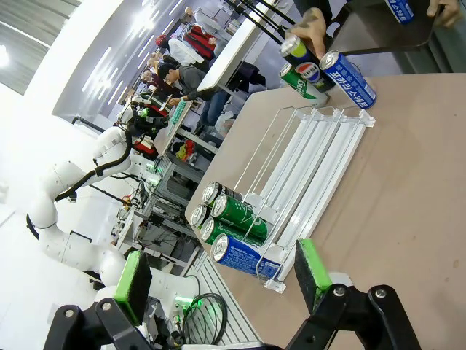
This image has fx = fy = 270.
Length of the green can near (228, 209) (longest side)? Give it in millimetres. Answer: The maximum extent of the green can near (228, 209) is roughly 124 millimetres.
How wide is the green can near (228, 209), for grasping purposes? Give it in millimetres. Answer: The green can near (228, 209) is approximately 47 millimetres in width.
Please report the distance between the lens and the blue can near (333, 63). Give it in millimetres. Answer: The camera depth at the blue can near (333, 63) is 427 millimetres.
